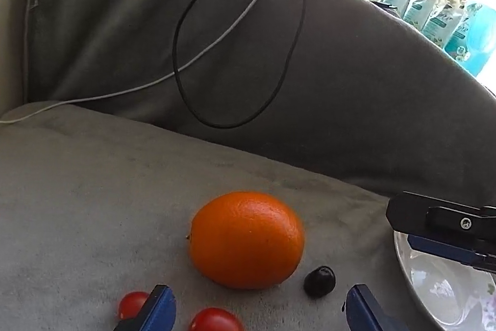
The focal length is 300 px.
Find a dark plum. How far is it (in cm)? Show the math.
Location: (320, 281)
Endpoints: (304, 292), (334, 273)
Apparent size = √((334 - 304)² + (292 - 273)²) = 36 px
True size ≈ 2.6 cm
Depth = focal length × true size / apparent size = 300 × 2.6 / 36 = 21.7 cm
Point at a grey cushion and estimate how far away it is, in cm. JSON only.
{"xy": [22, 228], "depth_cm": 15.8}
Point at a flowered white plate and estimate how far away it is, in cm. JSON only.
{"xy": [454, 300], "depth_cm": 27.4}
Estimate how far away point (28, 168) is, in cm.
18.8
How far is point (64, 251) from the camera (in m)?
0.16
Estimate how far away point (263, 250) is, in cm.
17.7
